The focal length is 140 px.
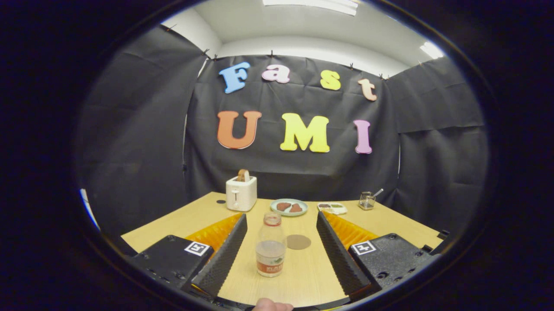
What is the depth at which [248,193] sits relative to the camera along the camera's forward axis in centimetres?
63.7

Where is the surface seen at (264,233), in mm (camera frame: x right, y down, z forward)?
(-29, 147, 217)

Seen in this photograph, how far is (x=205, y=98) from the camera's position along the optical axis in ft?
2.90

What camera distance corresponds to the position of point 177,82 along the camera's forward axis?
0.66 m

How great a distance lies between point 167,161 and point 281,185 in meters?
0.79

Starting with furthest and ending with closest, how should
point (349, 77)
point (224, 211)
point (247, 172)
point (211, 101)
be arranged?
point (349, 77) > point (211, 101) > point (247, 172) > point (224, 211)

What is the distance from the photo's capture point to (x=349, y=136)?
0.96m

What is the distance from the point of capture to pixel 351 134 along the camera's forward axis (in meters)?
0.96

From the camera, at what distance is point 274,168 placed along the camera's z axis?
35.81 inches

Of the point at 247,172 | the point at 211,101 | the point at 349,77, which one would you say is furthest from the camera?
the point at 349,77

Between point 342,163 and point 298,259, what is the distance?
800 mm

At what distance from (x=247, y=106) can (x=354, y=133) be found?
2.740 feet

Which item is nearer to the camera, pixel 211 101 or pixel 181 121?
pixel 181 121

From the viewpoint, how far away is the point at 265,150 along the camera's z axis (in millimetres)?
919

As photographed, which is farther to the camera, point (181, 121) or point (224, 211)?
point (181, 121)

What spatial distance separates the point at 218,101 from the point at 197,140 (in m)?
0.38

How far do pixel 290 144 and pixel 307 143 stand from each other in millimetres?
116

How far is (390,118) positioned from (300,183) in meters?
1.13

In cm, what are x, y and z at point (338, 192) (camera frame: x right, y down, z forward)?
(41.7, 26.4, 94.3)

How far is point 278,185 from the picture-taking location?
906 millimetres

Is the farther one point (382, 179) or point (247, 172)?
point (382, 179)

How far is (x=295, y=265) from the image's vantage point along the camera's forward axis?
273 mm

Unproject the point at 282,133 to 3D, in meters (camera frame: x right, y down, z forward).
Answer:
(0.013, -0.214, 0.937)
